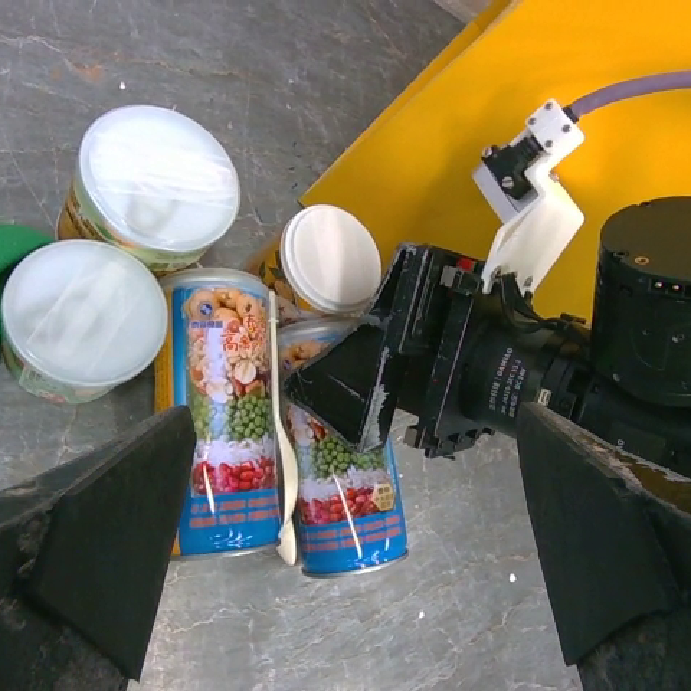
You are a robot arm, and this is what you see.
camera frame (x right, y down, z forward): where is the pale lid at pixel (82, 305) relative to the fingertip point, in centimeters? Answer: [-12.0, -3.6, 9.7]
